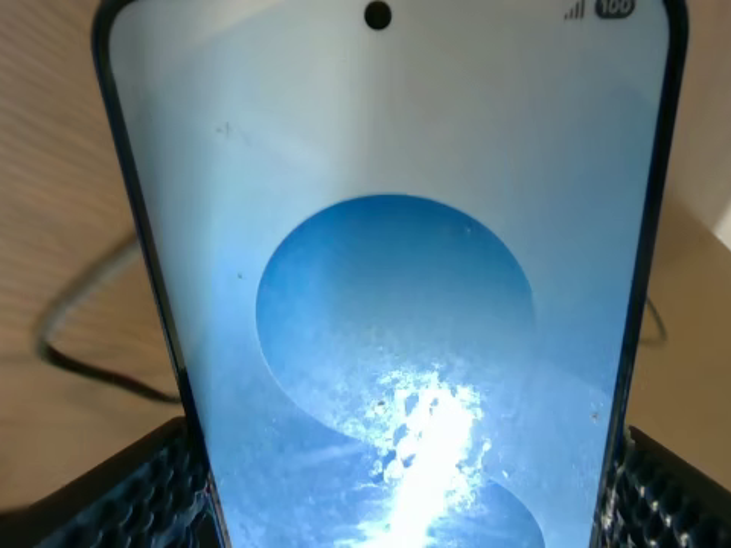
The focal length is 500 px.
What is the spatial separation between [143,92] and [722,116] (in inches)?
20.01

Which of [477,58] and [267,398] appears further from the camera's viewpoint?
[267,398]

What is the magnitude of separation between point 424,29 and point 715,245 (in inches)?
38.61

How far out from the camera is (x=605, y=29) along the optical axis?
0.060 meters

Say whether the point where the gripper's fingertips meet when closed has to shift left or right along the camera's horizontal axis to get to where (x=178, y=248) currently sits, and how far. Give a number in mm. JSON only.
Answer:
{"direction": "left", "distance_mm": 36}

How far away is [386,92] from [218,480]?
0.074 meters

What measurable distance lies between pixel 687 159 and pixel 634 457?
496 mm

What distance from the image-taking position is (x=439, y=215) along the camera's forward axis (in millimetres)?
71

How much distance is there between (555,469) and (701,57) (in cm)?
34.3

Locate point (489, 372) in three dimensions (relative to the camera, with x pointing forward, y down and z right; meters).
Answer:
(0.079, 0.016, 0.020)

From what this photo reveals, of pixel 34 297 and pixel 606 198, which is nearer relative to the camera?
pixel 606 198

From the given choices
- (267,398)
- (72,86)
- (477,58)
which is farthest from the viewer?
(72,86)

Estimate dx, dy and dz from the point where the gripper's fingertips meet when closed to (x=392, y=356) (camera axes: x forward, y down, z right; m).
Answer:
(-0.015, -0.020, -0.003)

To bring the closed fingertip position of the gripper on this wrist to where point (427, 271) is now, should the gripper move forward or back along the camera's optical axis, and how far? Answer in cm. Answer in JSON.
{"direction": "back", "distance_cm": 2.1}

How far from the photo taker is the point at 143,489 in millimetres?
75

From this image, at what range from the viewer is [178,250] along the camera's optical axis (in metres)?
0.078

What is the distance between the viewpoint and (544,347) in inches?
3.03

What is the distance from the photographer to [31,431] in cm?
30.0

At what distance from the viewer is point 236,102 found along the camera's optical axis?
0.225 feet

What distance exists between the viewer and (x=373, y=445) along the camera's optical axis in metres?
0.086

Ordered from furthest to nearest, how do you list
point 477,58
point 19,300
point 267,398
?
point 19,300 → point 267,398 → point 477,58

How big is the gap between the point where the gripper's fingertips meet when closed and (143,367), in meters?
0.246

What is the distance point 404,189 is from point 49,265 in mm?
183

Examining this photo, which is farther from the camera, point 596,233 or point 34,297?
point 34,297

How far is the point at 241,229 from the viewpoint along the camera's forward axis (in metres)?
0.076

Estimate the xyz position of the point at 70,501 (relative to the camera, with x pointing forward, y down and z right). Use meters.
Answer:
(0.066, 0.029, -0.037)

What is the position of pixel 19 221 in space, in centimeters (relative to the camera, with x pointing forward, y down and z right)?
(17.9, -1.8, -11.8)
